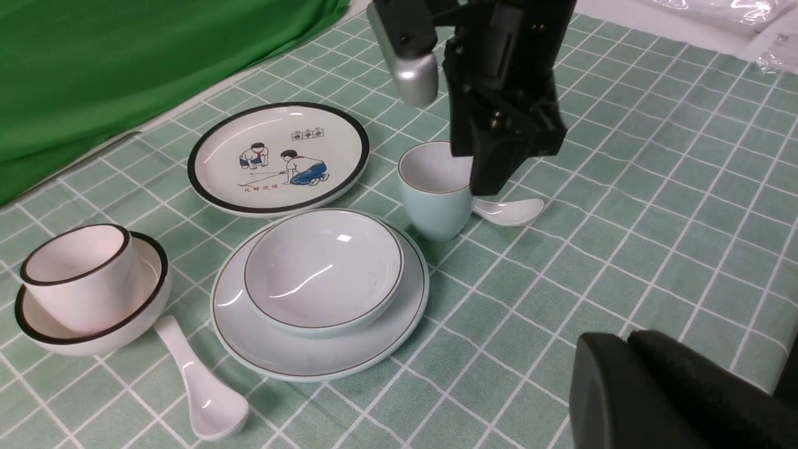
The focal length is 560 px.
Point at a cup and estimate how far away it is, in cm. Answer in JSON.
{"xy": [436, 195], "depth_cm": 46.4}
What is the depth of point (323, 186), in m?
0.581
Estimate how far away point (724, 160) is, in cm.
59.9
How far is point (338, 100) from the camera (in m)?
0.704
